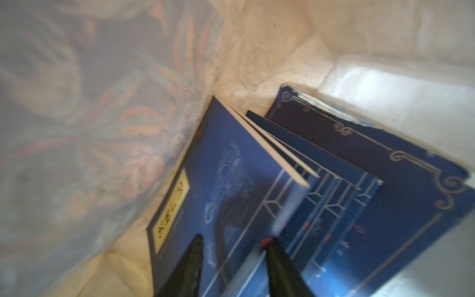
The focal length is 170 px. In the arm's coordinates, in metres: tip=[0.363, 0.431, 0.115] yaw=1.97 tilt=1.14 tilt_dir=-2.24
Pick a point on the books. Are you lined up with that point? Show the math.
Books: at (231, 180)
Spot straight below the gripper: (242, 242)
Error right in the picture ≈ -0.010 m
Error up in the picture ≈ 0.037 m
Picture right, in the arm's axes = (cos(yaw), sin(yaw)) = (cos(1.97), sin(1.97)) = (-0.389, 0.921)
Picture up, in the arm's axes = (-sin(yaw), cos(yaw)) = (-0.921, -0.389)
Move = error right × picture right + error up × picture up = -0.010 × (-0.389, 0.921) + 0.037 × (-0.921, -0.389) = (-0.030, -0.024) m
New position = tip + move = (0.363, 0.431) + (-0.030, -0.024) = (0.333, 0.407) m
Length of the move = √((-0.030)² + (-0.024)²) = 0.038 m
Lined up (within 0.02 m)? 0.038 ≥ 0.02, so no
